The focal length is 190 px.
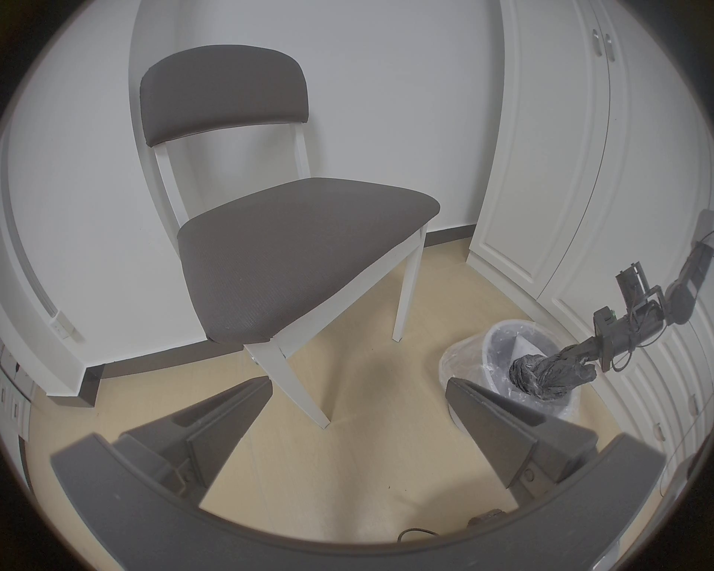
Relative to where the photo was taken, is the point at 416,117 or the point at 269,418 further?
the point at 416,117

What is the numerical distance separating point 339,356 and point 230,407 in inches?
20.80

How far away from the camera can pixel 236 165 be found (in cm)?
47.9

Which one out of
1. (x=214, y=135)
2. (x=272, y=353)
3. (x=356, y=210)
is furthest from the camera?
(x=214, y=135)

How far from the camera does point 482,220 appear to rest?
74.0 centimetres

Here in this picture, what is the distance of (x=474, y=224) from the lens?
42.40 inches

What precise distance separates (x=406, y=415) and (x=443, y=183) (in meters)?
0.953

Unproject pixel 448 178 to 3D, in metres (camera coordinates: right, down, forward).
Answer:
(0.447, -0.520, 0.805)

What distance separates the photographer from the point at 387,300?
736mm

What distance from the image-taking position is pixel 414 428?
0.398 metres

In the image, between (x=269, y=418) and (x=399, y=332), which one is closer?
(x=269, y=418)

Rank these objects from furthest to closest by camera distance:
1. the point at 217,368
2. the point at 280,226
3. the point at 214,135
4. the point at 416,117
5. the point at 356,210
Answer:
the point at 416,117
the point at 217,368
the point at 214,135
the point at 356,210
the point at 280,226

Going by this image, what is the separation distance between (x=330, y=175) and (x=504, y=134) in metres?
0.685

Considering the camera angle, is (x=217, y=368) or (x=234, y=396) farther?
(x=217, y=368)

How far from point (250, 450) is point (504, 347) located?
0.653 meters

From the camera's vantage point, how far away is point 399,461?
13.49 inches

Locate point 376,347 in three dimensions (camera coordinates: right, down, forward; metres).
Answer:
(0.063, 0.193, 0.582)

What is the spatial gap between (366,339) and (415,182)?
26.84 inches

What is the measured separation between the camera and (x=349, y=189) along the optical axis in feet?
1.121

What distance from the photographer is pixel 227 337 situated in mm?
119

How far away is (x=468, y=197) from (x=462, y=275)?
469 millimetres

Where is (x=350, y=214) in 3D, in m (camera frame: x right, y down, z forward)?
(-0.008, -0.094, 0.243)

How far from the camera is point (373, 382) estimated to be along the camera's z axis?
49.8 cm
